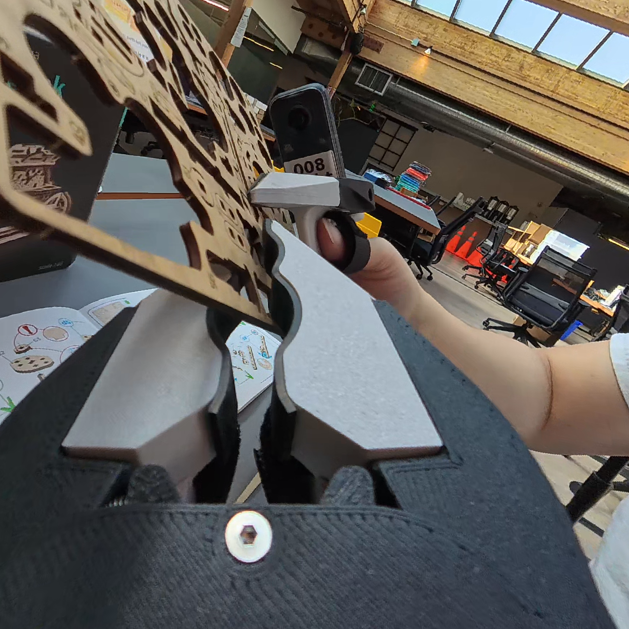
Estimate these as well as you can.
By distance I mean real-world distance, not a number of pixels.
(1) What's the spatial distance between the spot at (563, 294) and the spot at (570, 390)? No need to be exact.
Solution: Approximately 427 centimeters
(2) What is the distance between the camera and the spot at (612, 443)? No need to be exact.
Solution: Approximately 41 centimeters
(3) So how far away from us is the spot at (563, 294) in this picture? No need to be exact.
Solution: Approximately 414 centimeters
(4) From the viewpoint of this shot, is the spot at (167, 8) under 9 centimeters away? Return a boolean.
Solution: False
(5) Check whether the spot at (624, 603) lies at a greater depth than the spot at (359, 291). Return a boolean.
Solution: True
